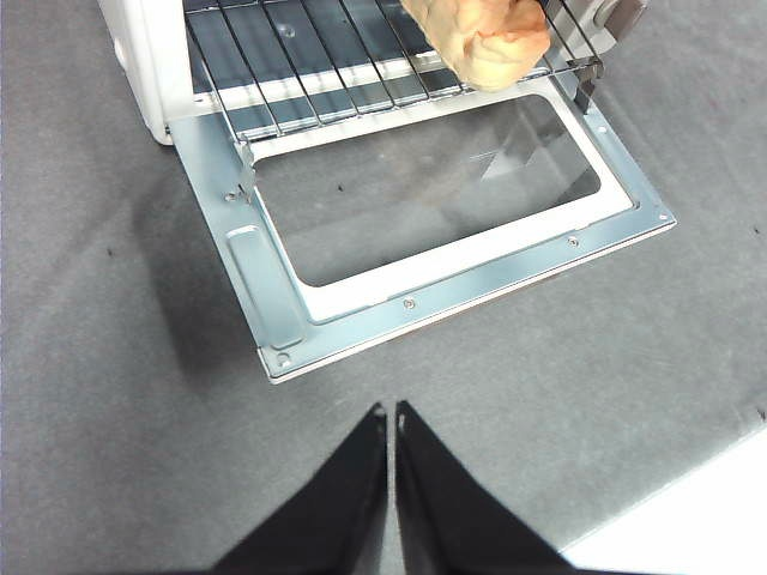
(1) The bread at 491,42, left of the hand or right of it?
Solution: The bread at 491,42? right.
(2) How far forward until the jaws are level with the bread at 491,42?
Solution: Roughly 21.2cm ahead of the tips.
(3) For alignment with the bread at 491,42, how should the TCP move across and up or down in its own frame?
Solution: Move the gripper 5.4cm to the right and 9.3cm up.
